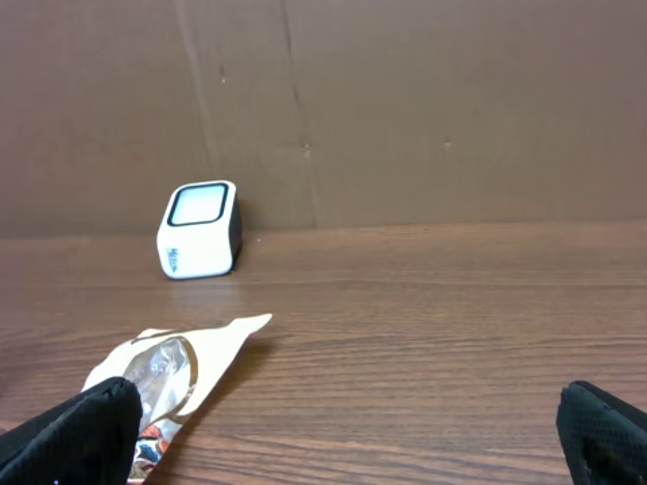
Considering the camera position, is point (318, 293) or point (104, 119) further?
point (104, 119)

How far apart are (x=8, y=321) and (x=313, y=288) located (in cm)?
35.3

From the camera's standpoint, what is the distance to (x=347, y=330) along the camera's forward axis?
41.8 centimetres

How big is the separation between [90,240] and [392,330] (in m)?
0.553

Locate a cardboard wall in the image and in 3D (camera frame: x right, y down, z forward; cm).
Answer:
(465,109), at (17.9, -16.6, 53.6)

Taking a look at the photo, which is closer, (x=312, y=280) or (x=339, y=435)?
(x=339, y=435)

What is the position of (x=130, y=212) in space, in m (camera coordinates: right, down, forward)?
(-0.309, -0.049, 0.723)

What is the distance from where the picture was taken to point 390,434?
11.94 inches

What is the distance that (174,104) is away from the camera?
625 millimetres

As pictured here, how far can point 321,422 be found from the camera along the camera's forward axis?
1.059 feet

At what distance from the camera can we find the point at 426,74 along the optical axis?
20.84 inches

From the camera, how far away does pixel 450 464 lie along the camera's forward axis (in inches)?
10.85

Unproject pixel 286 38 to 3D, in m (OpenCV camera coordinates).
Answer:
(-0.046, -0.257, 0.552)

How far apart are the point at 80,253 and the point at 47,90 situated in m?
0.244

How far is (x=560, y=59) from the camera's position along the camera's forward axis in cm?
48.7

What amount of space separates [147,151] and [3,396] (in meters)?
0.380

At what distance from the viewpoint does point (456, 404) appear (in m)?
0.317

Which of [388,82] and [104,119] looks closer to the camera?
[388,82]
